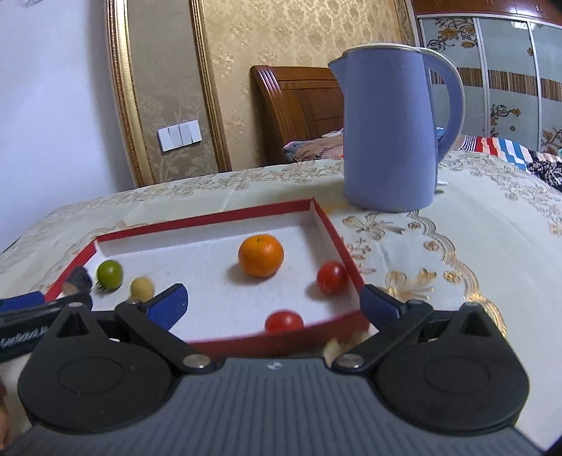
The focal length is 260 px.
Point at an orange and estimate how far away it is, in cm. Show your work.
Position in the image: (260, 254)
Opposite edges: (238, 255), (283, 255)
Size in the image = 283 - 238 = 45 px
True size ≈ 4.3 cm
Distance from the camera = focal length · true size / size in the image = 260 · 4.3 / 45 = 24.8 cm
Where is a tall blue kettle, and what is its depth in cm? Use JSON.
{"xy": [393, 151], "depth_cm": 30.8}
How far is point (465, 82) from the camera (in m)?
2.255
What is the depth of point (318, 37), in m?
1.325
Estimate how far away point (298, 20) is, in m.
1.200
